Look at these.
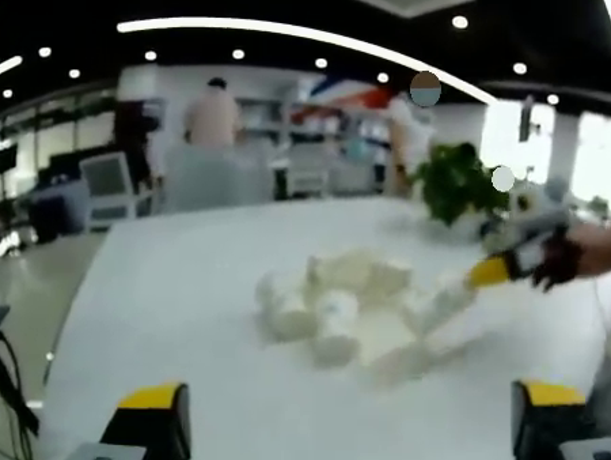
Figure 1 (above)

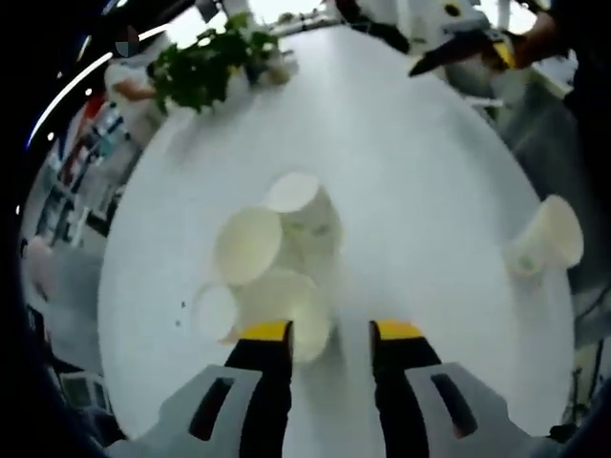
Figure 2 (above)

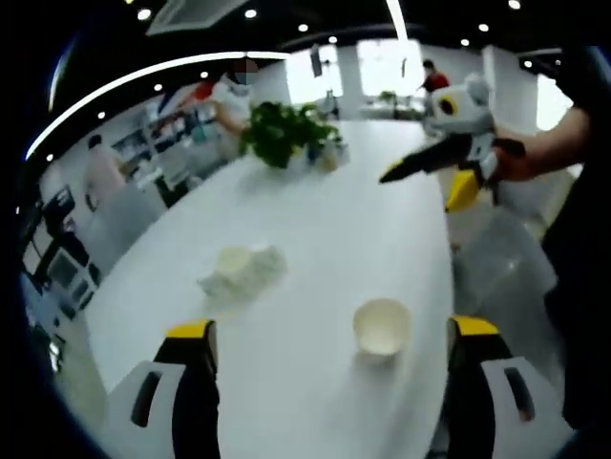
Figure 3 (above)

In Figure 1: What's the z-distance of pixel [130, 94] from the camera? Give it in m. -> ~3.86 m
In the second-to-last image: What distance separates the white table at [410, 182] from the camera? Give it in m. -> ~0.25 m
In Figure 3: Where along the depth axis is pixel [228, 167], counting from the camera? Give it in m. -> ~1.12 m
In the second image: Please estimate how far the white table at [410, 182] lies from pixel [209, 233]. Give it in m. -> ~0.31 m
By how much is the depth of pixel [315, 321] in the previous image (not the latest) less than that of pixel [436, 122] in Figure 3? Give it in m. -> 0.10 m
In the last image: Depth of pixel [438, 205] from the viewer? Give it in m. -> ~0.53 m
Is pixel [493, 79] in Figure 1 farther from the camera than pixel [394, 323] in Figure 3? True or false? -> true
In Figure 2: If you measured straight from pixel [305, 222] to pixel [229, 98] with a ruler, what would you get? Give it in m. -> ~0.53 m
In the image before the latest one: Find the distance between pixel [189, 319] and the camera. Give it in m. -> ~0.23 m
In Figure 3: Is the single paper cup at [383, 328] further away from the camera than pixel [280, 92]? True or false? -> false
